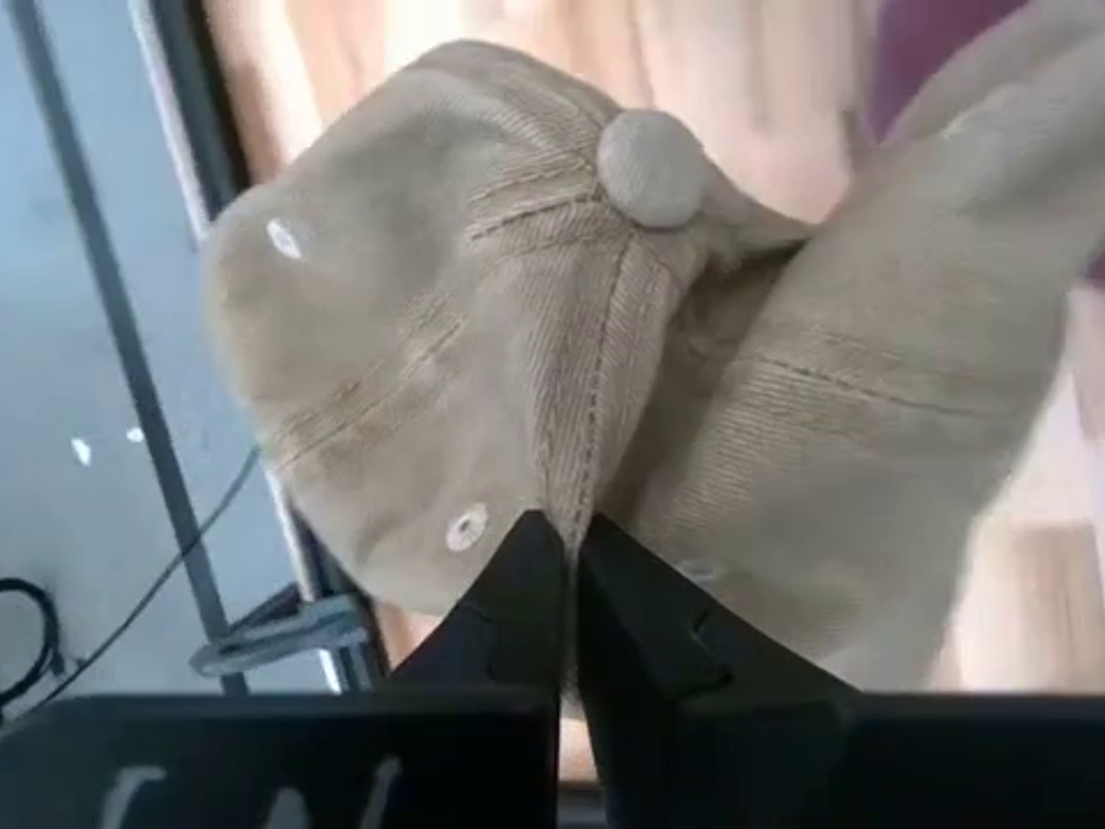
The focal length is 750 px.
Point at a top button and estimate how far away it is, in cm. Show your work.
Pixel: (650, 153)
Endpoints: (608, 125), (696, 213)
Apparent size = √((696 - 608)² + (213 - 125)²) = 124 px
Real size ≈ 1.9 cm
Depth = focal length × real size / apparent size = 750 × 1.9 / 124 = 11.5 cm
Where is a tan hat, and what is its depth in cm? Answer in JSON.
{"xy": [532, 325], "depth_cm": 11.6}
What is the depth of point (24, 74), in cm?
151.7
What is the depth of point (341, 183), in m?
0.13
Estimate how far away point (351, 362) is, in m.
0.14
